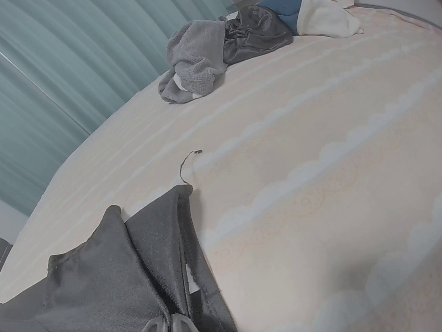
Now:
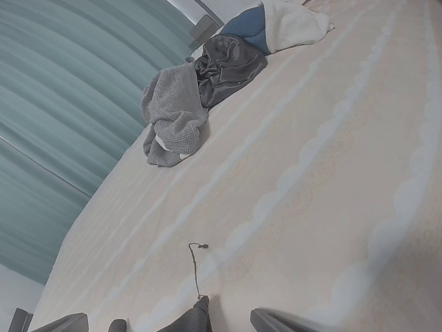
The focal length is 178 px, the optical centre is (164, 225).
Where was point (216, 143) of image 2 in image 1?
[226, 89]
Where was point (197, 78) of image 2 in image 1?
[224, 36]
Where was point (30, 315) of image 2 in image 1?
[10, 245]
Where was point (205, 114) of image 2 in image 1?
[223, 68]
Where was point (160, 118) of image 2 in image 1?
[183, 59]
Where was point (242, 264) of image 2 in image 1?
[226, 160]
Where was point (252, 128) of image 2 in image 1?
[259, 83]
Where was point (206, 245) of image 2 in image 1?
[200, 151]
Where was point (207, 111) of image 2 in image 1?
[226, 66]
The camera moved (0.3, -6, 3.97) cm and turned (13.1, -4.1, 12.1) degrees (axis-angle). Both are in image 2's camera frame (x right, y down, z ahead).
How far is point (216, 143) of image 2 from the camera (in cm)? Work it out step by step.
In image 1: (226, 89)
Lens distortion: too large to triangulate
Estimated depth: about 22.6 cm
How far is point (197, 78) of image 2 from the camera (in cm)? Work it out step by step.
In image 1: (224, 36)
Lens distortion: too large to triangulate
Estimated depth: about 30.5 cm
